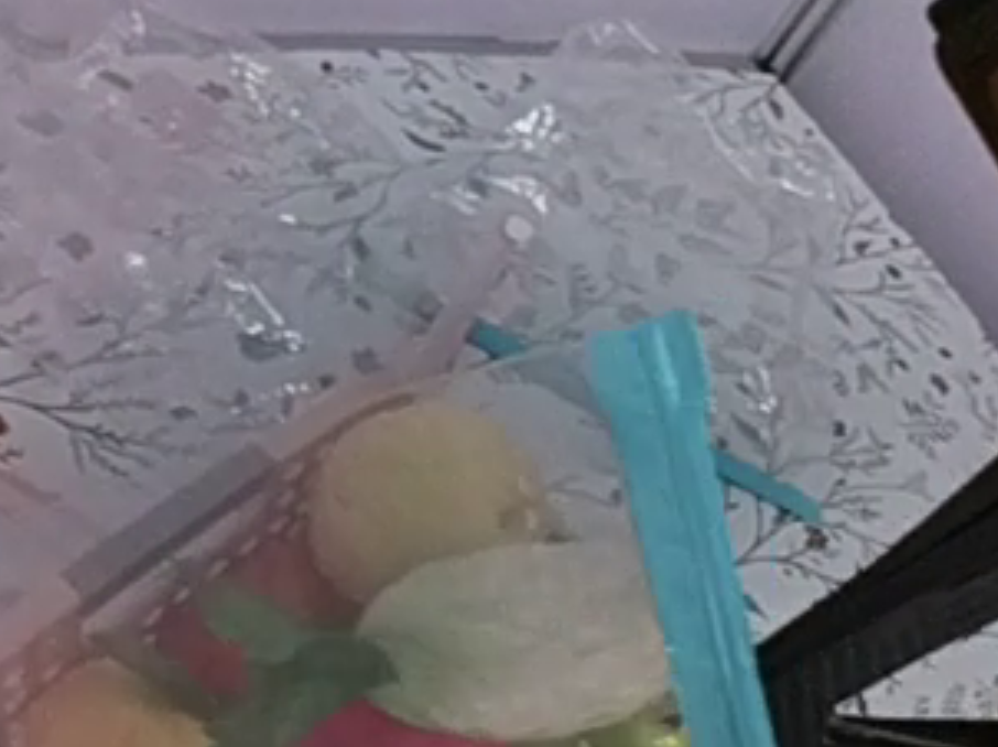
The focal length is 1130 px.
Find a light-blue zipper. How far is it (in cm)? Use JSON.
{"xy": [646, 368], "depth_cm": 15.4}
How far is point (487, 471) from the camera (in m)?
0.33
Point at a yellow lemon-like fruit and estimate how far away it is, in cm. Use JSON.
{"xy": [424, 484], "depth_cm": 32.1}
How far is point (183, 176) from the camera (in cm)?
50.6
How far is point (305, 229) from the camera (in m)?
0.52
